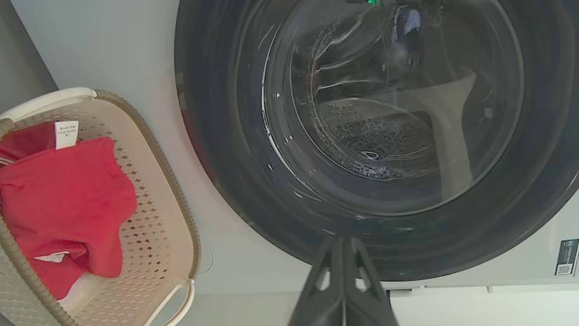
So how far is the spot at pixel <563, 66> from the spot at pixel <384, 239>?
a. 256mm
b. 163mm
a
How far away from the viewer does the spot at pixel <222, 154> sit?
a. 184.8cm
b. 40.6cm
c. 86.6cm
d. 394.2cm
b
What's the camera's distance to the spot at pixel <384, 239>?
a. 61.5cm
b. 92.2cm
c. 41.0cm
c
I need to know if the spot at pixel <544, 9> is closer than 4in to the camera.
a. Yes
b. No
b
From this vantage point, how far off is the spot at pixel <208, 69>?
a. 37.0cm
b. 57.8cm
a
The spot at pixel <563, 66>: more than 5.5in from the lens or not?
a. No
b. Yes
b
